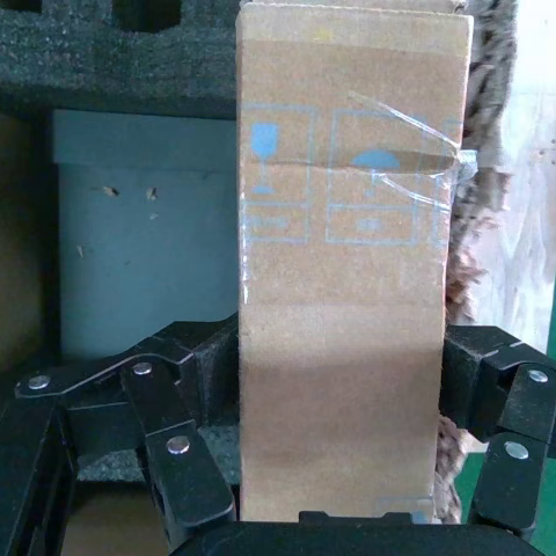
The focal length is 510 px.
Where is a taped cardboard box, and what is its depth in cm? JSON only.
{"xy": [346, 231], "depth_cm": 12.2}
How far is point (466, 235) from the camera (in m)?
0.184
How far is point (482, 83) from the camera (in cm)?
17.3
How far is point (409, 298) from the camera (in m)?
0.126
